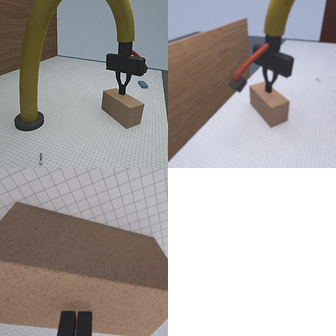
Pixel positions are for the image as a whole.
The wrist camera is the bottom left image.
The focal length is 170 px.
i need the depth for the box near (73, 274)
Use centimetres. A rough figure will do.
10cm, roughly.
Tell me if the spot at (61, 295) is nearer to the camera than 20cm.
Yep.
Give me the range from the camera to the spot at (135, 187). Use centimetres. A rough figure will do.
Around 14cm.
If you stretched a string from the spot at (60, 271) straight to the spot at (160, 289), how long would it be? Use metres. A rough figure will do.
About 0.07m, straight-line.
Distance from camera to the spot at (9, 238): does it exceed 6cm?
Yep.
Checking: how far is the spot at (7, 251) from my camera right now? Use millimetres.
I'd say 99mm.
